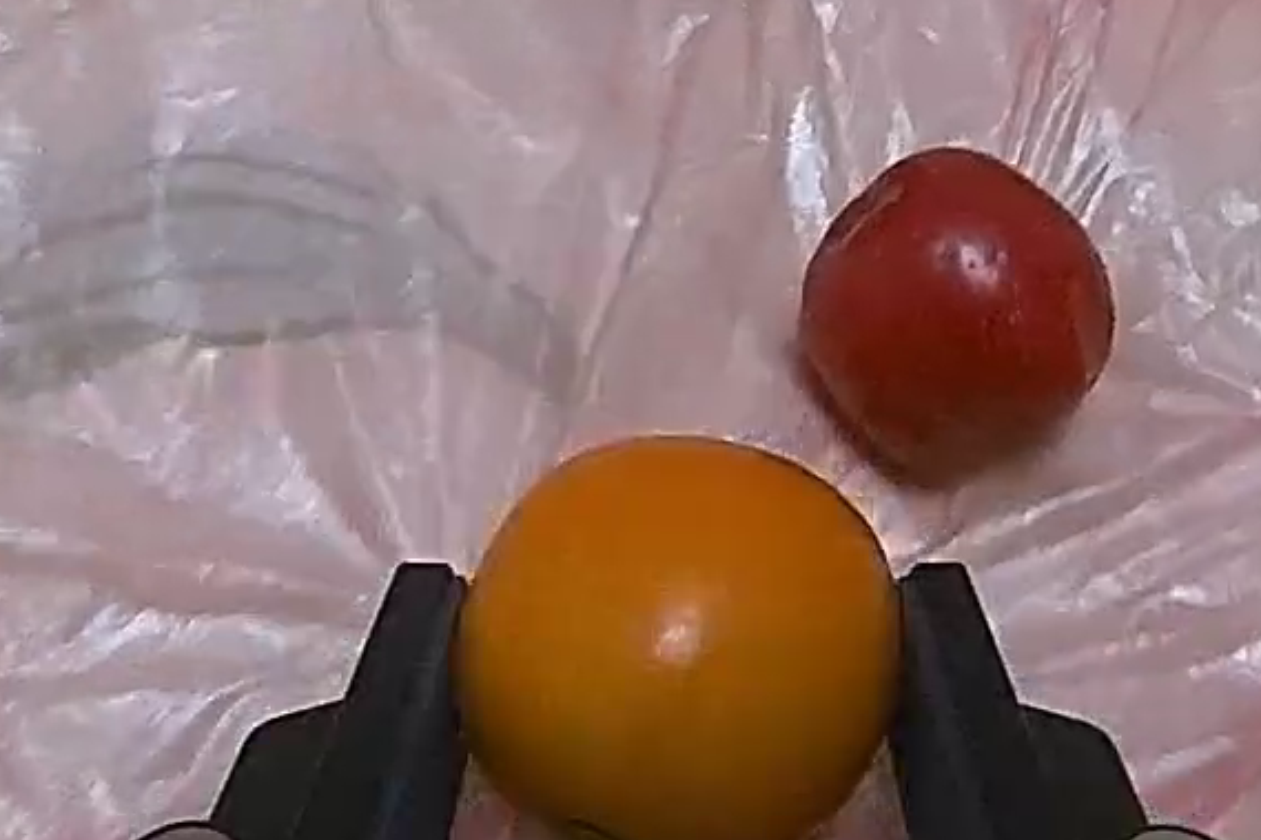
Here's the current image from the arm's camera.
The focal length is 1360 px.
(1) The red fruit located at (949,313): how wide? Tell me briefly.
Solution: 3.3 centimetres or so.
